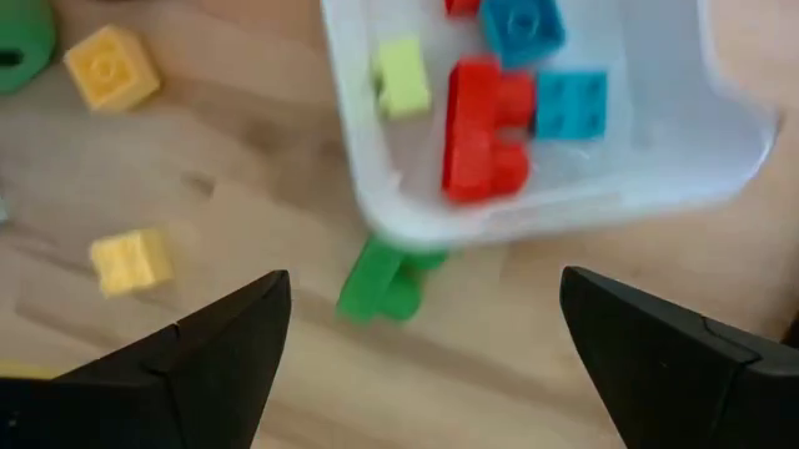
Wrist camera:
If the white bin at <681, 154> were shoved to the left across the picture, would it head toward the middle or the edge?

The middle

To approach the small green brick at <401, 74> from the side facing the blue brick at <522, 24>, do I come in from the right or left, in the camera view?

Right

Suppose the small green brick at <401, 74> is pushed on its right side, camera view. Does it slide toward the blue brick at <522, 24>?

No

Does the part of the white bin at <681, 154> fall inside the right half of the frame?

Yes

